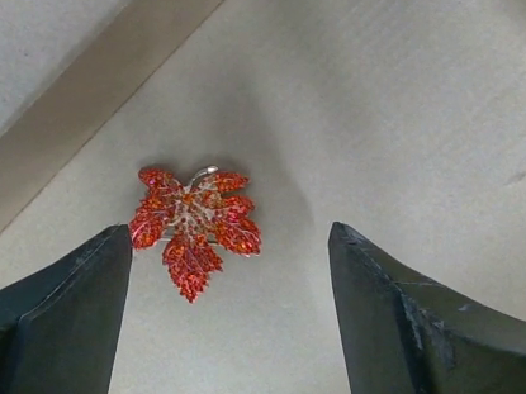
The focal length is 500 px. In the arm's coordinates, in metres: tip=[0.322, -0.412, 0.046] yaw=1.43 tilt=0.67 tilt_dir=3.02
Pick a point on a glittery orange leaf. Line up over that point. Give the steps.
Glittery orange leaf: pixel (197, 210)
Spot straight below the gripper: (229, 220)
Offset right in the picture ≈ -0.011 m
Offset up in the picture ≈ 0.004 m
Picture right, in the arm's axes = (cos(yaw), sin(yaw)) = (cos(1.43), sin(1.43)) = (0.140, 0.990)
Picture up, in the arm's axes = (-sin(yaw), cos(yaw)) = (-0.990, 0.140)
Move = offset right * picture right + offset up * picture up = -0.011 * (0.140, 0.990) + 0.004 * (-0.990, 0.140) = (-0.005, -0.010) m
New position = tip + move = (0.322, -0.412) + (-0.005, -0.010) = (0.317, -0.422) m
Length of the move = sqrt((-0.005)^2 + (-0.010)^2) = 0.011 m
Lined up already (within 0.02 m)? 0.011 < 0.02, so yes
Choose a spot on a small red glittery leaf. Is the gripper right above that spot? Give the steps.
Small red glittery leaf: pixel (190, 259)
Spot straight below the gripper: (229, 220)
Offset right in the picture ≈ -0.013 m
Offset up in the picture ≈ -0.014 m
Picture right, in the arm's axes = (cos(yaw), sin(yaw)) = (cos(1.43), sin(1.43)) = (0.140, 0.990)
Picture up, in the arm's axes = (-sin(yaw), cos(yaw)) = (-0.990, 0.140)
Move = offset right * picture right + offset up * picture up = -0.013 * (0.140, 0.990) + (-0.014) * (-0.990, 0.140) = (0.012, -0.015) m
New position = tip + move = (0.322, -0.412) + (0.012, -0.015) = (0.334, -0.427) m
Length of the move = sqrt(0.012^2 + (-0.015)^2) = 0.019 m
Lined up (within 0.02 m)? 0.019 < 0.02, so yes
